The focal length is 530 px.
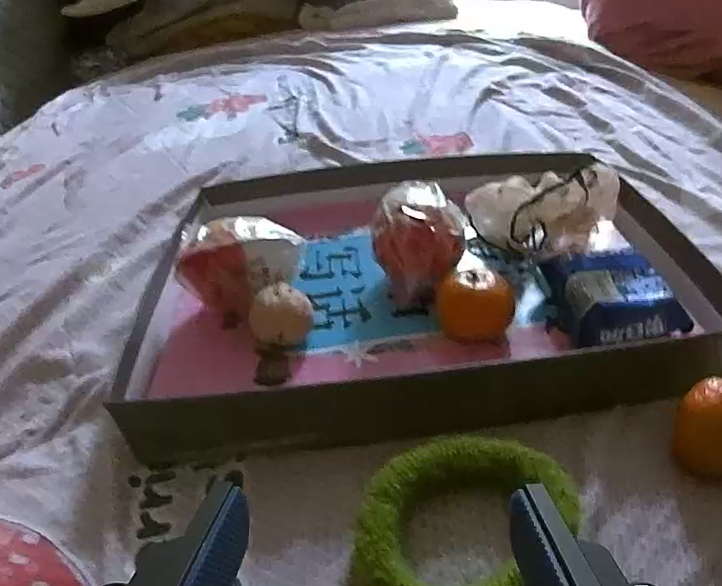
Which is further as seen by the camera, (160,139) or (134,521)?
(160,139)

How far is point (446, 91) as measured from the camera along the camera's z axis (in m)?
0.603

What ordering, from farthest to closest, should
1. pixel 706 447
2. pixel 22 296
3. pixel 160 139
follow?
pixel 160 139 → pixel 22 296 → pixel 706 447

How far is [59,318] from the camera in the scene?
30.7 cm

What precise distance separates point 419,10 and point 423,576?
1.259 metres

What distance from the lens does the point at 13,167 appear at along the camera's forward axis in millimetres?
581

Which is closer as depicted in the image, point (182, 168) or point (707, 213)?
point (707, 213)

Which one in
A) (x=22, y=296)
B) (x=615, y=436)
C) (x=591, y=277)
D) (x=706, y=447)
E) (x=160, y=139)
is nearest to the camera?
(x=706, y=447)

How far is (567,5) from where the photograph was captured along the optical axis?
8.360ft

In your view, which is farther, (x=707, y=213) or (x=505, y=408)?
(x=707, y=213)

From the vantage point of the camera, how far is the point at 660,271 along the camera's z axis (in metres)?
0.286

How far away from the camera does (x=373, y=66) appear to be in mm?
709

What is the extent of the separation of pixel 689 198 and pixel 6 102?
118.7cm

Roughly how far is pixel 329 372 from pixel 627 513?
146 mm

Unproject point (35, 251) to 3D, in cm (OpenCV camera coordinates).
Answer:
(-27.4, -4.2, 39.0)

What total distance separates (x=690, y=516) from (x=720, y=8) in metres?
0.872

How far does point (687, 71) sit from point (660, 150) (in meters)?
0.422

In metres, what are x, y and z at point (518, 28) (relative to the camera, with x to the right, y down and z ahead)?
(0.315, -0.555, 0.972)

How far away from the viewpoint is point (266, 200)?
392 mm

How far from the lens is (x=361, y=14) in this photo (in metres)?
1.119

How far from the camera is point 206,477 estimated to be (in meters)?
0.207

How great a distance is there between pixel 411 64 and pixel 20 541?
0.719 m

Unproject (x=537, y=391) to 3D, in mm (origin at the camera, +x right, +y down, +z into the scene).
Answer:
(72, 39, 205)
